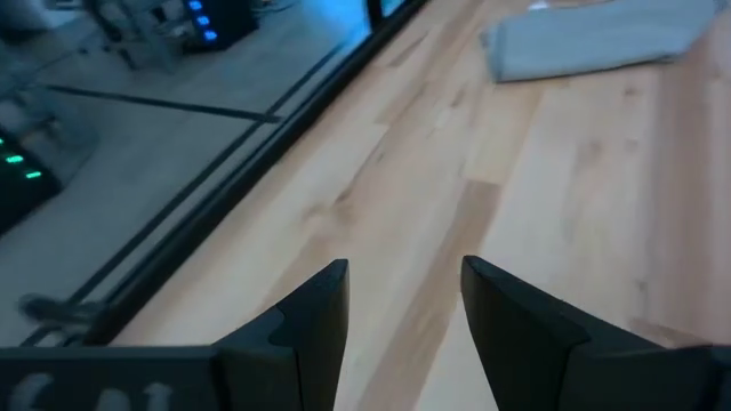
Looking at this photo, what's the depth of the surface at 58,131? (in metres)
That's 2.497 m.
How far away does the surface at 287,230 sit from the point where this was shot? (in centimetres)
31.8 cm, roughly.
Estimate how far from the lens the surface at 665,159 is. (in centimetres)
That's 28.0 cm.
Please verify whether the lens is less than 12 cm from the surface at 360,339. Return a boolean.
False
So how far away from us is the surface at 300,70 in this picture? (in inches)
That's 98.3 in.
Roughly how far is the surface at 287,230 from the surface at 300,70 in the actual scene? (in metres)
Looks like 2.413 m.
